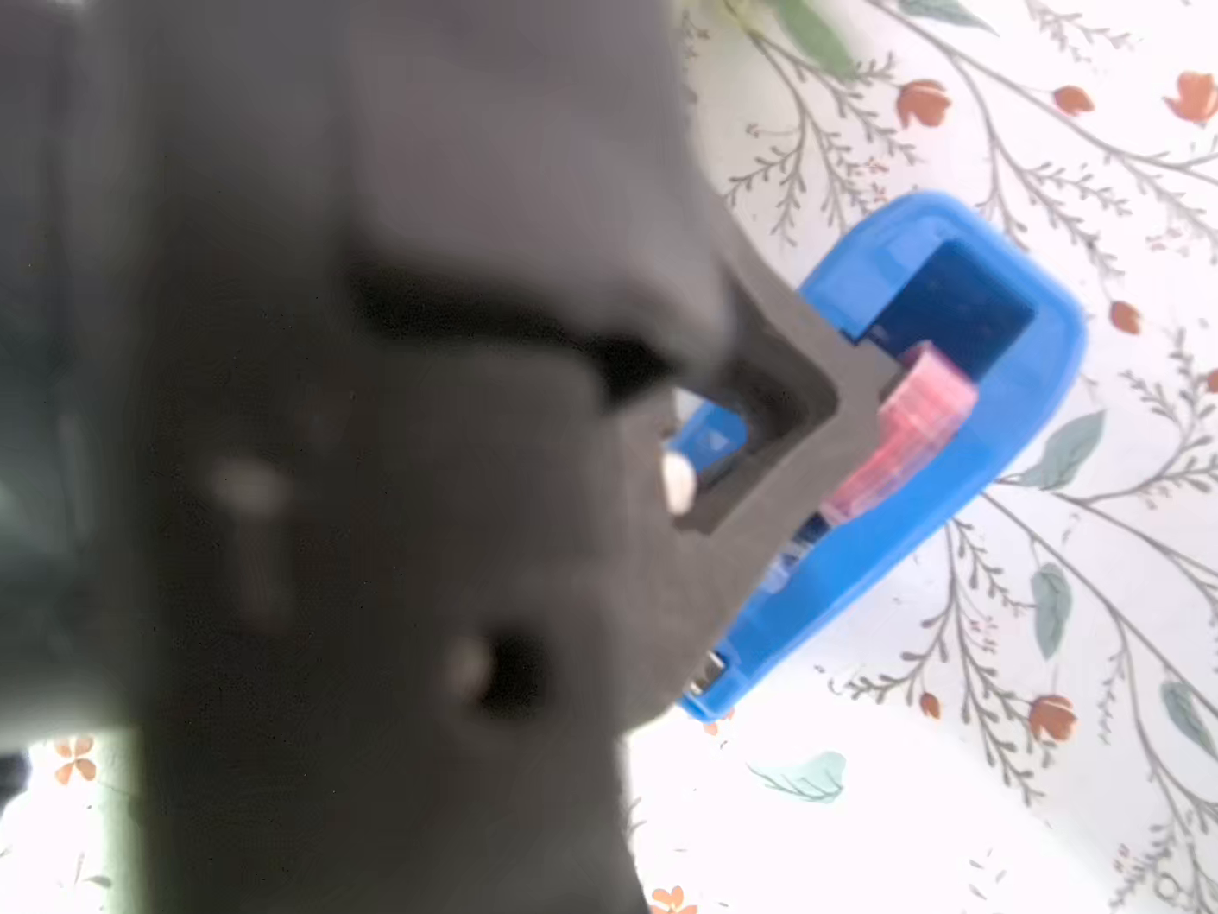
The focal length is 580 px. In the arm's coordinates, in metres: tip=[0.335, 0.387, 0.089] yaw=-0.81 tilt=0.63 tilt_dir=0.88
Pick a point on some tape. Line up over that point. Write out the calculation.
Tape: pixel (924, 419)
Going straight down, the gripper lands at: (588, 744)
Error right in the image ≈ 0.066 m
Error up in the image ≈ 0.067 m
Image right, in the arm's axes = (cos(yaw), sin(yaw)) = (cos(-0.81), sin(-0.81)) = (0.689, -0.724)
Image up, in the arm's axes = (-sin(yaw), cos(yaw)) = (0.724, 0.689)
Move = error right · image right + error up · image up = 0.066 · (0.689, -0.724) + 0.067 · (0.724, 0.689) = (0.094, -0.002) m
Target = tip + move = (0.335, 0.387) + (0.094, -0.002) = (0.429, 0.385) m
Length of the move = √(0.094² + (-0.002)²) = 0.094 m
Lined up before moving (within 0.02 m)? 0.094 ≥ 0.02, so no
